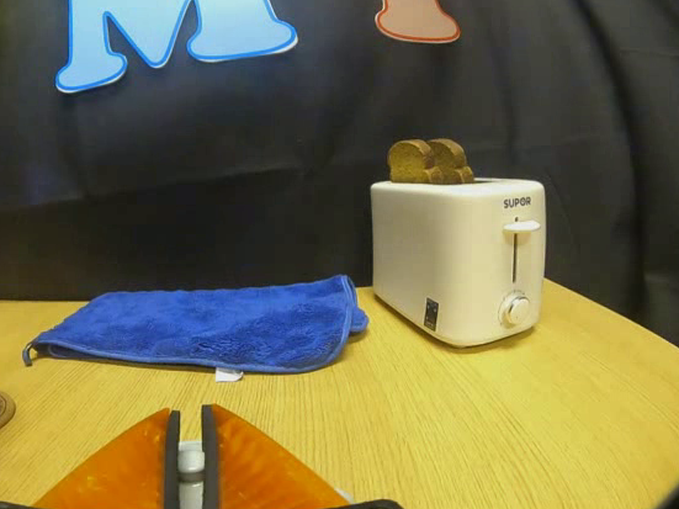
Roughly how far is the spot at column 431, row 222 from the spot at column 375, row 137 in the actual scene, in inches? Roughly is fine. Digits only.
9

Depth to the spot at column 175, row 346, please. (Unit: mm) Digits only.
325

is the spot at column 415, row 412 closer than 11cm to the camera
no

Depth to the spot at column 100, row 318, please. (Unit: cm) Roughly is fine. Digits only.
37

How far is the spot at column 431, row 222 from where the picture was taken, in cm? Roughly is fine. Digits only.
36

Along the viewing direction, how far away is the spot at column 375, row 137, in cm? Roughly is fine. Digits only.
53

